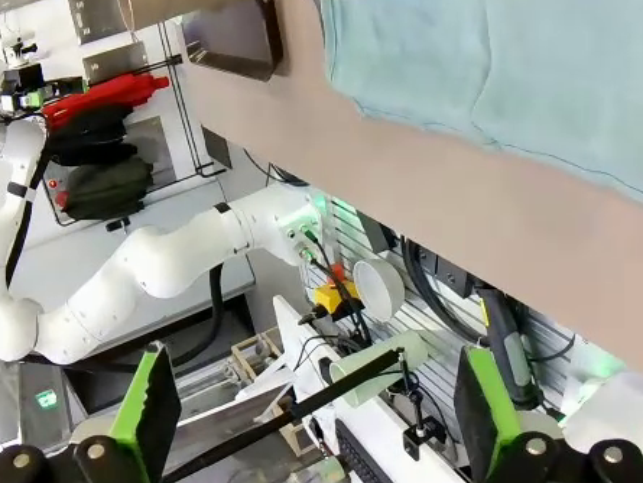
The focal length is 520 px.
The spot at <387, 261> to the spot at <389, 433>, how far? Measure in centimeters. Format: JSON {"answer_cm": 38.9}
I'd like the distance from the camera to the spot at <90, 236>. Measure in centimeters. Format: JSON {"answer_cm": 411.6}
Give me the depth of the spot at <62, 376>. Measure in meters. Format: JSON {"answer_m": 4.210}
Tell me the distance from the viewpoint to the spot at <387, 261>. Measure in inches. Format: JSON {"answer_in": 35.7}
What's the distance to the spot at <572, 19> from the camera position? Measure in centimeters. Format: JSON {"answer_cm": 26.1}
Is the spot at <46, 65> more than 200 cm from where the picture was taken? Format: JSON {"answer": true}
